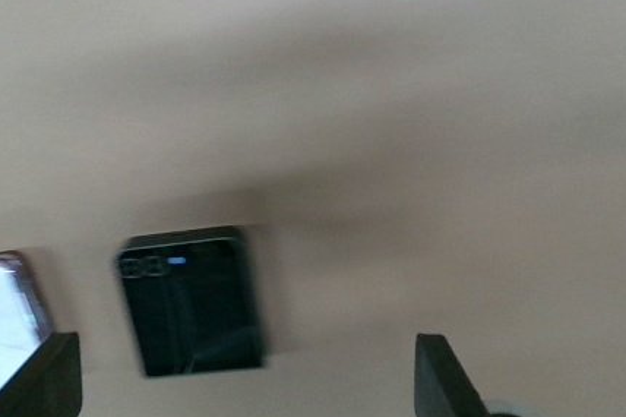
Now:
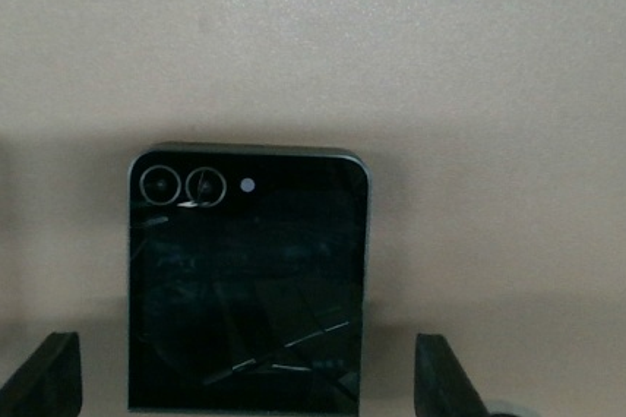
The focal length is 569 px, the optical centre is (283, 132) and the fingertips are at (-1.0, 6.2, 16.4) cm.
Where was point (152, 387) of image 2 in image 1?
[155, 366]
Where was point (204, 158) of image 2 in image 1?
[148, 251]
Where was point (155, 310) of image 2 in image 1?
[147, 327]
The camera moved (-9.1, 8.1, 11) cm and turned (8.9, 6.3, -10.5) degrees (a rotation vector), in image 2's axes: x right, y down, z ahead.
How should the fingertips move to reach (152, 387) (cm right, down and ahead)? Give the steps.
Match in image 1: (155, 366)
Lens distortion: small
With the camera's turn undone = (155, 366) rotated by (-8.9, -6.3, 10.5) degrees = (20, 451)
Parallax in x = 20 − 152 = -132 px
Pixels from centre = 20 − 283 = -263 px
Depth = (focal length × move right − pixels from centre × move ahead) / parallax = (569 × (-9.1) − (-263) × 11) / (-132) = (-5177.9 − (-2893)) / (-132) = -2284.9 / (-132) = 17.3 cm
Right of the camera = (x − centre x) × depth / focal length = (152 − 283) × 17.3 / 569 = -4.0 cm
Down from the camera = (y − centre y) × depth / focal length = (387 − 132) × 17.3 / 569 = 7.8 cm
From the fingertips = (right, down, depth) − fingertips = (-4.0, 7.8, 17.3) − (-1.0, 6.2, 16.4) = (-3.0, 1.6, 0.9) cm
Between the fingers? maybe
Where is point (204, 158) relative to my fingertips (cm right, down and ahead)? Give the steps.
Match in image 1: (148, 251)
Lens distortion: small
With the camera's turn undone = (148, 251) rotated by (-8.9, -6.3, 10.5) degrees = (43, 317)
Parallax in x = 43 − 204 = -161 px
Pixels from centre = 43 − 283 = -240 px
Depth = (focal length × move right − pixels from centre × move ahead) / parallax = (569 × (-9.1) − (-240) × 11) / (-161) = (-5177.9 − (-2640)) / (-161) = -2537.9 / (-161) = 15.8 cm
Right of the camera = (x − centre x) × depth / focal length = (204 − 283) × 15.8 / 569 = -2.2 cm
Down from the camera = (y − centre y) × depth / focal length = (158 − 132) × 15.8 / 569 = 0.7 cm
From the fingertips = (right, down, depth) − fingertips = (-2.2, 0.7, 15.8) − (-1.0, 6.2, 16.4) = (-1.2, -5.5, -0.6) cm
Between the fingers? no
